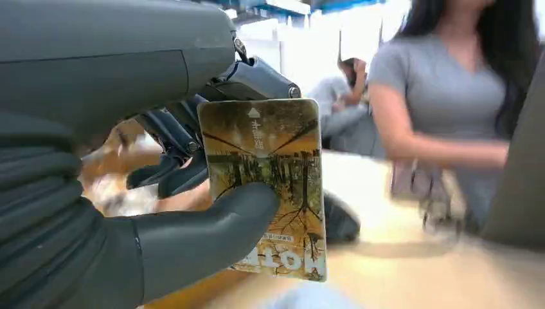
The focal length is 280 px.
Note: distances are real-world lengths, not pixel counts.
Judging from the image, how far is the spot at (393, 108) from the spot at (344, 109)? It's about 1704 millimetres.
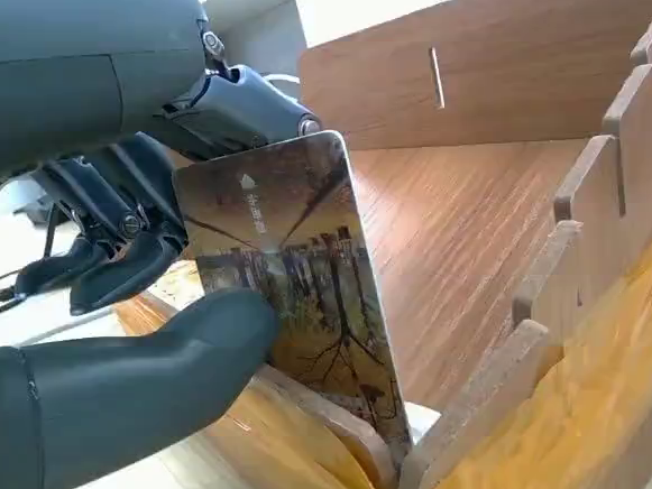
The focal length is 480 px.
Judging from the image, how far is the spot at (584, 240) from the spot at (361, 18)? It's about 403 millimetres.
